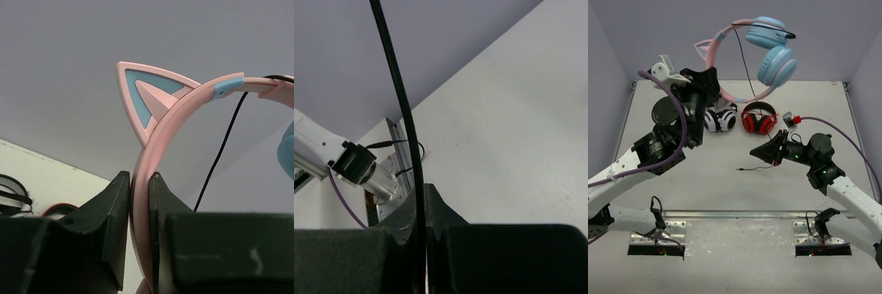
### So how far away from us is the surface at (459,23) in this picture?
0.695 m

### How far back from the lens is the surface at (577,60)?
0.496 m

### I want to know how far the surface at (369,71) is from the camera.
0.694 m

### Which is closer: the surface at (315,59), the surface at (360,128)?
The surface at (315,59)

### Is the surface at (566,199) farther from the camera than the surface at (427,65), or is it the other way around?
The surface at (427,65)

